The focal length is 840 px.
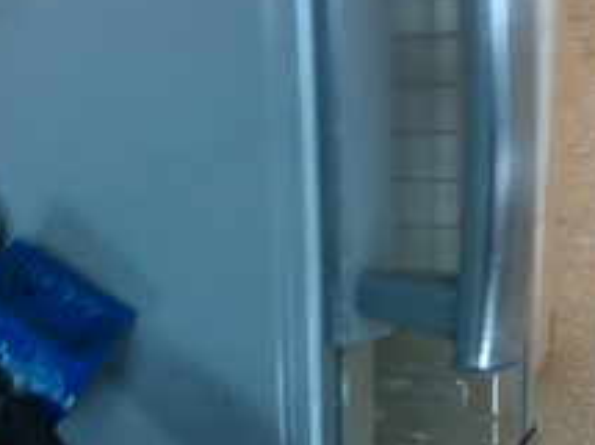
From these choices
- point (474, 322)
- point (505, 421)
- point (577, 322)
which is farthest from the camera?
point (577, 322)

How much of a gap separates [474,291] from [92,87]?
0.123 metres

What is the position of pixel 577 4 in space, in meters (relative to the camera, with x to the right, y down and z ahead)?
(0.138, -0.108, 0.424)

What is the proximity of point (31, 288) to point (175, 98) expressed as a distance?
0.217 ft

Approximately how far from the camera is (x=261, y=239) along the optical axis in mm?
230

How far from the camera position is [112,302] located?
0.249 m

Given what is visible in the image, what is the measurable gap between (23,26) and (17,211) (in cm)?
5.5

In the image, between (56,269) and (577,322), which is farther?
(577,322)

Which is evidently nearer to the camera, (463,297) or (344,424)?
(463,297)

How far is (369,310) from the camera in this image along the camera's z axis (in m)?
0.228

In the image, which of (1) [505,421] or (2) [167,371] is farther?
(1) [505,421]

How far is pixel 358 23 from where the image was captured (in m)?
0.227

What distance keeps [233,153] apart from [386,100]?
4.5cm

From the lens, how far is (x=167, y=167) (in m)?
0.238

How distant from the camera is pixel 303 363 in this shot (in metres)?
0.231

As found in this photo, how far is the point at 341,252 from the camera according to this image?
0.749 feet

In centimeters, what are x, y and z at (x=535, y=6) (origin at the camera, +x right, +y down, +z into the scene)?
(5.6, -5.0, 20.1)

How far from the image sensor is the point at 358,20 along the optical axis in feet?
0.744

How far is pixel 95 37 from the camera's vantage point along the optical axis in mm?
241

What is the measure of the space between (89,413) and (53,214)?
62mm

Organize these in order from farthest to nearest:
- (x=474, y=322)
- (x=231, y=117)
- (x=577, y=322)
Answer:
(x=577, y=322) → (x=231, y=117) → (x=474, y=322)

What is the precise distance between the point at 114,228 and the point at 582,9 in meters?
0.283

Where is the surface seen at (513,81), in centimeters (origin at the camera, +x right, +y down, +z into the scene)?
(4.9, -3.2, 19.5)
